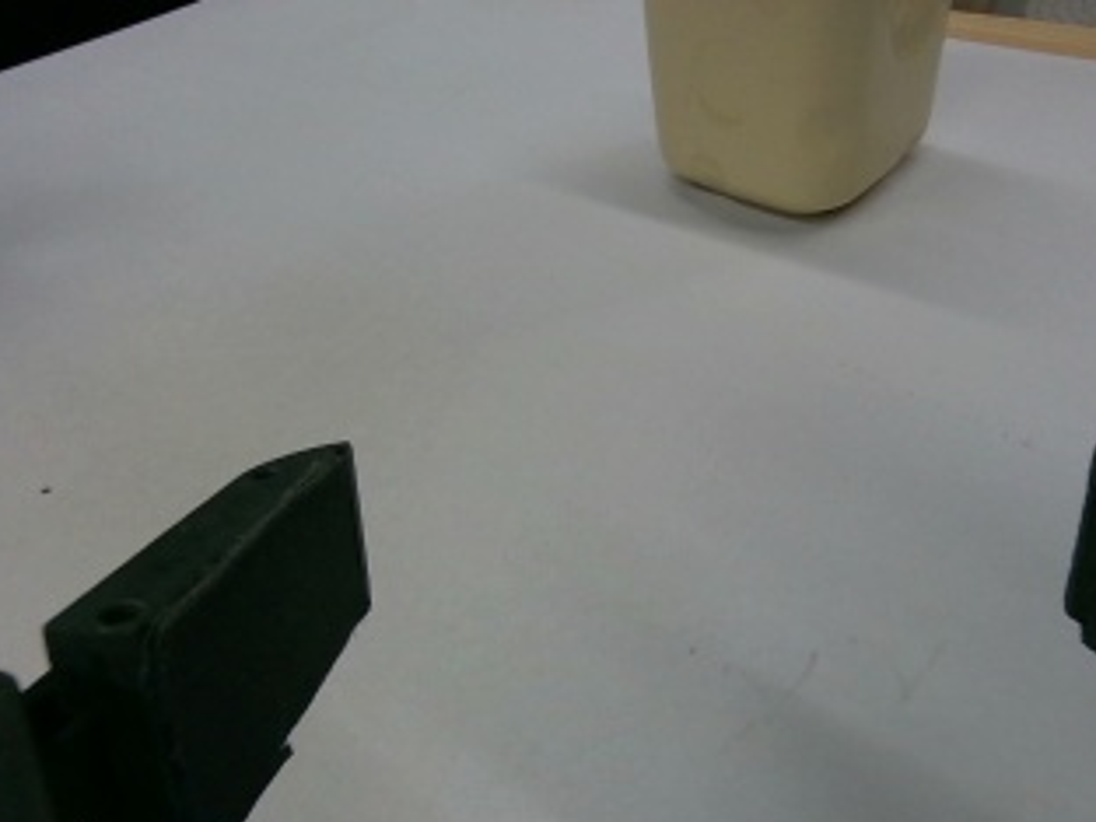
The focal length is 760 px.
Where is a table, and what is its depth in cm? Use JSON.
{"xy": [432, 351], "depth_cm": 23.4}
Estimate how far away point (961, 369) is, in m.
0.204
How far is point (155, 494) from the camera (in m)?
0.203
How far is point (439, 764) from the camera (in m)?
0.144
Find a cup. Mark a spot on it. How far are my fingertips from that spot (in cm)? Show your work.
Where the fingertips would meet: at (706, 463), depth ≈ 11.2 cm
Cup: at (793, 96), depth ≈ 22.6 cm
Ahead = object depth - fingertip depth = 22.6 - 11.2 = 11.4 cm
Right of the fingertips ≈ 3.5 cm
Down from the fingertips ≈ -10.3 cm
Total distance = √(ahead² + right² + down²) = √(11.4² + 3.5² + (-10.3)²) = 15.8 cm
